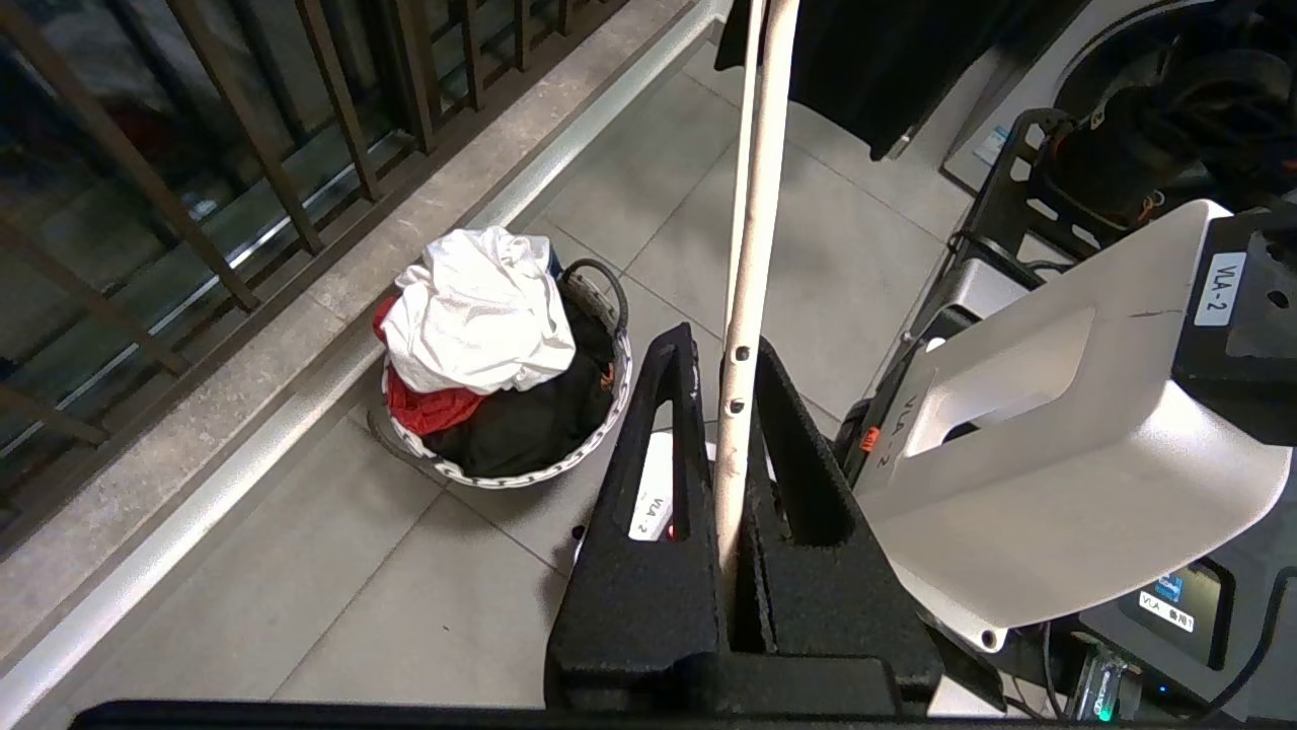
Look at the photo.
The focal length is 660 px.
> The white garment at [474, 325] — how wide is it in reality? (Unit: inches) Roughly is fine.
10 inches.
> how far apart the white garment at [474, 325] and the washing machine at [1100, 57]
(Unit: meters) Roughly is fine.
1.29 meters.
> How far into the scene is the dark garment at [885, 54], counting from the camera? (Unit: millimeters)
910 millimeters.
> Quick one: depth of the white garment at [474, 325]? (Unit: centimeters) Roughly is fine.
90 centimeters.
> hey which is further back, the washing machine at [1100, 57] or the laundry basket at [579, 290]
The washing machine.
